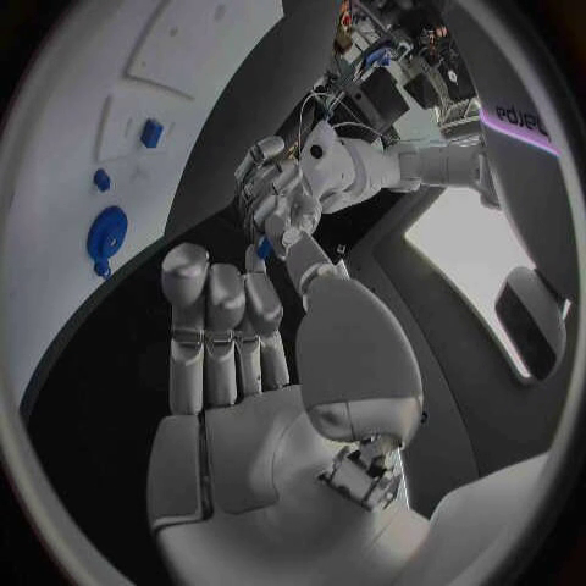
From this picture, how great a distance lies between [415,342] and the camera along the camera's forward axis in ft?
4.676

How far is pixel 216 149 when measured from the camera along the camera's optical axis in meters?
0.280

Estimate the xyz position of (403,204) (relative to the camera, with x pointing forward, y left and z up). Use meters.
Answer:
(2.224, -1.919, 1.182)

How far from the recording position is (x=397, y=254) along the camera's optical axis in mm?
2064

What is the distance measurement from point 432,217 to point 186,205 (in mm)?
2573

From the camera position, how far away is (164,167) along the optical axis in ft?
0.564

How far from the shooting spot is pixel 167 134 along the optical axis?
0.444 feet

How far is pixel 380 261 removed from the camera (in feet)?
7.687

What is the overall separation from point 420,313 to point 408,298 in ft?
0.809

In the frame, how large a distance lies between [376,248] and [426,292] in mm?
1182

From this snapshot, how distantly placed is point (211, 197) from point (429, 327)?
1979 millimetres

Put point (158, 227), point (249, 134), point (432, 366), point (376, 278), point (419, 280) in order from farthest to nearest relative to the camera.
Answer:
1. point (376, 278)
2. point (419, 280)
3. point (432, 366)
4. point (249, 134)
5. point (158, 227)

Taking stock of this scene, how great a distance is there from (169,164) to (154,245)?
16.9 cm

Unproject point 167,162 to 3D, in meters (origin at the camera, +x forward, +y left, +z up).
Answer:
(0.172, 0.175, 0.150)

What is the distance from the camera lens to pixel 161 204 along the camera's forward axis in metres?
0.222

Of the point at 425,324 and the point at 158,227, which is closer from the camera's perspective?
the point at 158,227

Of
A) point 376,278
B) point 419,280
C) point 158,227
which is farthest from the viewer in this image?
point 376,278

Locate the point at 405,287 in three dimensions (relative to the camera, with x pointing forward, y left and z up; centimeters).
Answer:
(176.7, -146.9, 5.2)

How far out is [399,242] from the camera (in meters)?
2.084

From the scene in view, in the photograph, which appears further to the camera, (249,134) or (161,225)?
(249,134)

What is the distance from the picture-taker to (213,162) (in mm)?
308

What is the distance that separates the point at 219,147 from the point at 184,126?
0.145 m

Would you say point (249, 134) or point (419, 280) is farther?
point (419, 280)
